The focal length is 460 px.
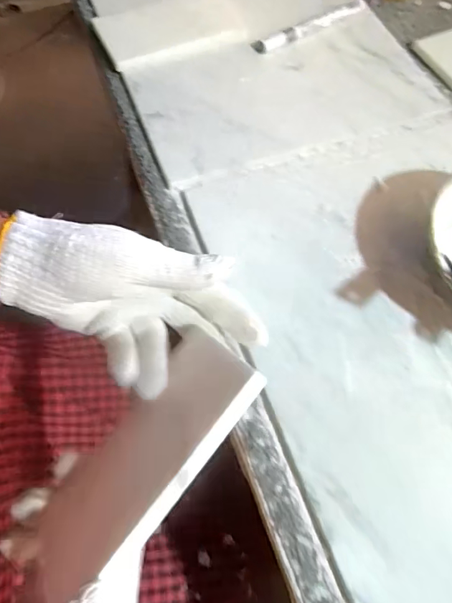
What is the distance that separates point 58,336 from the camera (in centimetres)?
47.6

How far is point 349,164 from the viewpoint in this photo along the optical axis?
432 millimetres

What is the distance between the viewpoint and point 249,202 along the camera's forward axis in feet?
1.318

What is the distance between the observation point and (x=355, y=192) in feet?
1.375

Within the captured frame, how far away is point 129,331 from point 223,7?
1.259ft

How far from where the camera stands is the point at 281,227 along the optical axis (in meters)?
0.397

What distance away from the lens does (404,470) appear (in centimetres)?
34.6

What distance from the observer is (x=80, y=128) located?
4.817ft

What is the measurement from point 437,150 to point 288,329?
0.791 ft

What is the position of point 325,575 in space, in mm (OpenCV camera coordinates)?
(61, 169, 326)

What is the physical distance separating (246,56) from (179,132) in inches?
4.98

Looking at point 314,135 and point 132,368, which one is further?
point 314,135

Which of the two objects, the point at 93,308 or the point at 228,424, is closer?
the point at 228,424

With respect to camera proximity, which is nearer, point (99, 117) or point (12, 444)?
point (12, 444)

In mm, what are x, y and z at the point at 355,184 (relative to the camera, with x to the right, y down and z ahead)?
(117, -108, 422)

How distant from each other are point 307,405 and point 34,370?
0.252 m

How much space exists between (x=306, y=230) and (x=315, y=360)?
0.112 m

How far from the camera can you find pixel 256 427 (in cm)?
34.7

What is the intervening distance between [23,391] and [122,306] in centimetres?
18.9

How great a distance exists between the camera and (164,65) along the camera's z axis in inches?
17.33

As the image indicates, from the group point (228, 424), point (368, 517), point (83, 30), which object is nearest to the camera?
point (228, 424)

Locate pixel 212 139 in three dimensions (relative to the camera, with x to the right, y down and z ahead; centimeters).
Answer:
(-1.2, -15.2, 41.8)

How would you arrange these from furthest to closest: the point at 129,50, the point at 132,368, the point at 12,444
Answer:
the point at 129,50 > the point at 12,444 > the point at 132,368
